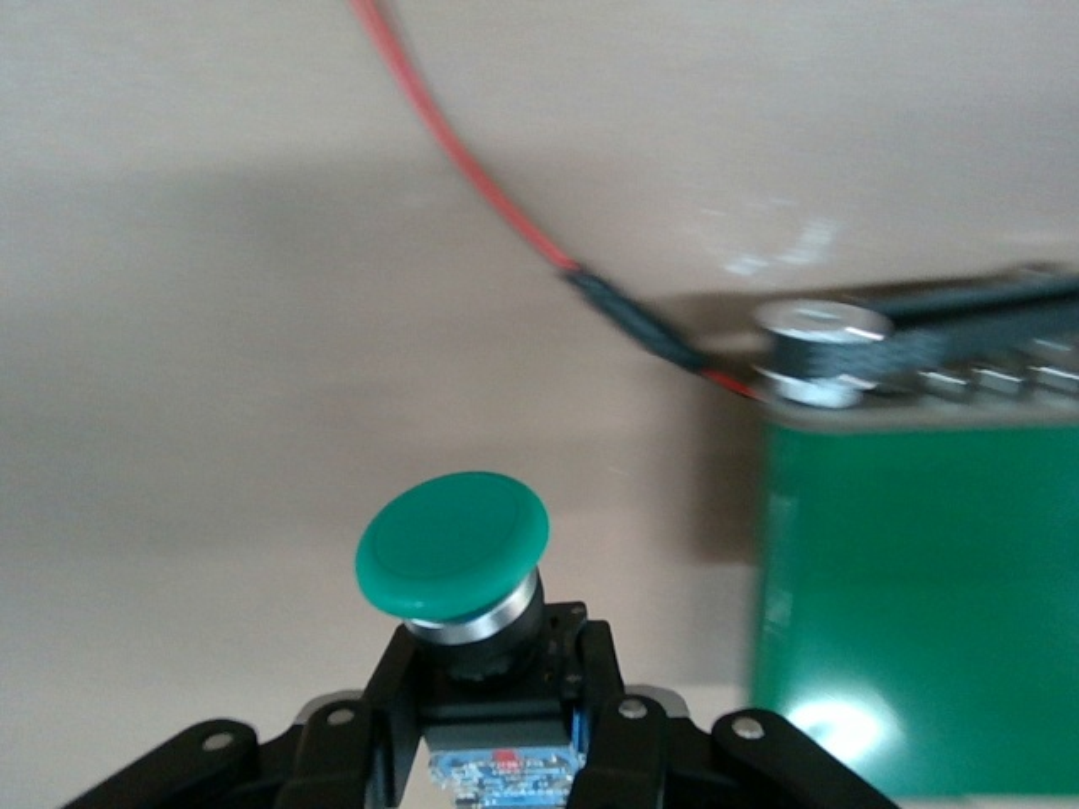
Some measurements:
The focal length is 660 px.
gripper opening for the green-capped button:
4 centimeters.
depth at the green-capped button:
12 centimeters.
